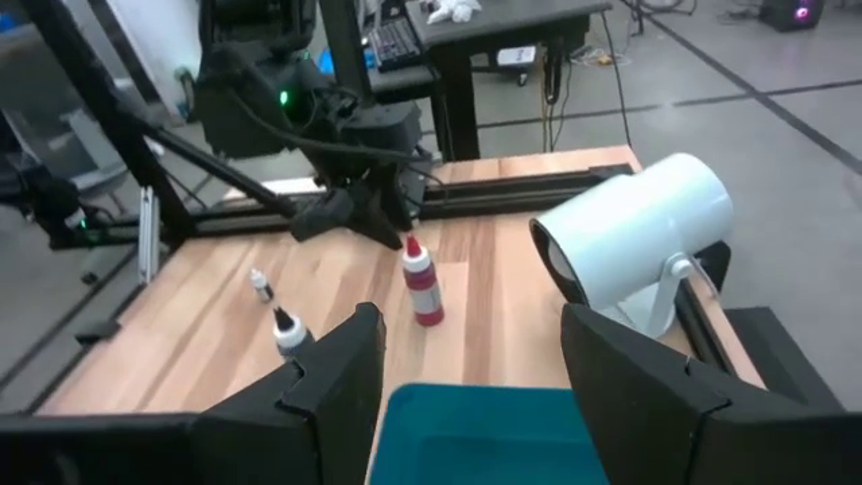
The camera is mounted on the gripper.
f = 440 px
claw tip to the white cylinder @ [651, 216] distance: 0.316 meters.
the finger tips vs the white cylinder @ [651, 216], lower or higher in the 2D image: Lower.
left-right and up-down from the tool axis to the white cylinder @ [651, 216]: 0.175 meters right / 0.051 meters down.
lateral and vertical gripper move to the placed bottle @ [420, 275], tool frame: 0.023 meters left / 0.137 meters down.
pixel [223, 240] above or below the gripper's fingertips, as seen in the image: Above.
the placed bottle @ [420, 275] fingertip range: 0.354 meters.
